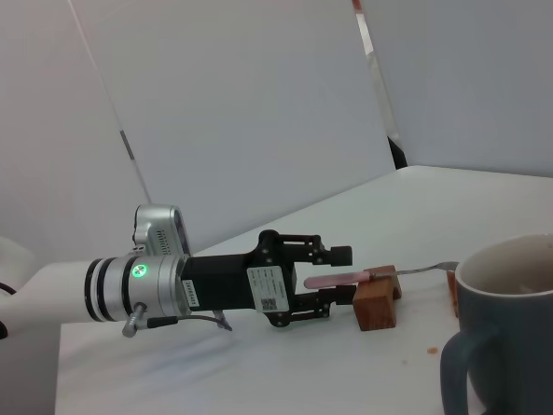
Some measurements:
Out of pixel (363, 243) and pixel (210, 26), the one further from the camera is pixel (210, 26).
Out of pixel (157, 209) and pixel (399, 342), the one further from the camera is pixel (157, 209).
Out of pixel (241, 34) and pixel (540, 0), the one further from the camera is pixel (241, 34).
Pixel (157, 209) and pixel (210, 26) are 388 millimeters apart.
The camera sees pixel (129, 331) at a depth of 479 millimeters.
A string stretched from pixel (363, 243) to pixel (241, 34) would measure 378 millimeters.
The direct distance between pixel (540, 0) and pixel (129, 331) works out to 532 millimeters.
